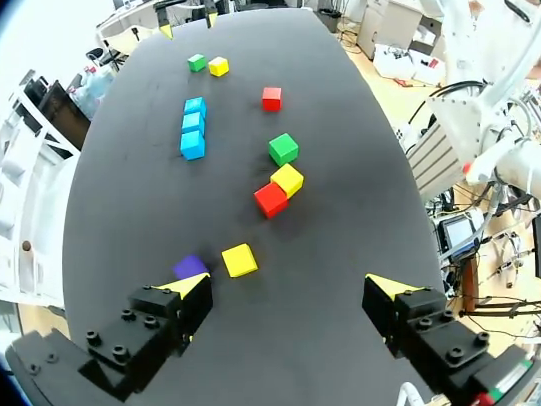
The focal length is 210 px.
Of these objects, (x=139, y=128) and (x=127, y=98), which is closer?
(x=139, y=128)

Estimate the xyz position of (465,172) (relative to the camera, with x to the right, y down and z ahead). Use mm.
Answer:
(432, -68, 315)

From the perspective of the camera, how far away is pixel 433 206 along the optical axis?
0.871 m

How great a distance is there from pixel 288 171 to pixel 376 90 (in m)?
1.673

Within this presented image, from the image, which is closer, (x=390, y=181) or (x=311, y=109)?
(x=390, y=181)

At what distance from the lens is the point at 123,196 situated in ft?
0.973

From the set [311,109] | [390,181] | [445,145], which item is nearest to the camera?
[390,181]

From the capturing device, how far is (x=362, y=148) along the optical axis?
30.8cm

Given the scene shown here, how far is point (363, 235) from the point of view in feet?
0.854

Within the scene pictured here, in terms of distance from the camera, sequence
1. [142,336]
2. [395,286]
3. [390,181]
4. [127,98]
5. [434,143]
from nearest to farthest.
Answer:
[142,336]
[395,286]
[390,181]
[127,98]
[434,143]

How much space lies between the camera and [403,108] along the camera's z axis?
1.331 meters

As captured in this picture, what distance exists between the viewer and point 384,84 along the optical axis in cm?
143.7

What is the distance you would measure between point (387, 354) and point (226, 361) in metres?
0.215

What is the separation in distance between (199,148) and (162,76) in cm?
31.2

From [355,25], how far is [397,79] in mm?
1196

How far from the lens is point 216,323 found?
0.230 m

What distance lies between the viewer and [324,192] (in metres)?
0.285

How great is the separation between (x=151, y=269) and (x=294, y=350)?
220mm

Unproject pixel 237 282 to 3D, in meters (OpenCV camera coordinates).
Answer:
(-0.042, 0.099, 0.248)

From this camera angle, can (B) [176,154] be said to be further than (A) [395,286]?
Yes

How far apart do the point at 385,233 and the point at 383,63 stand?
184.7 centimetres

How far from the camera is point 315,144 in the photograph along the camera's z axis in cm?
31.3

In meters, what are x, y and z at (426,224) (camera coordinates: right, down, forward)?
(0.239, 0.034, 0.258)
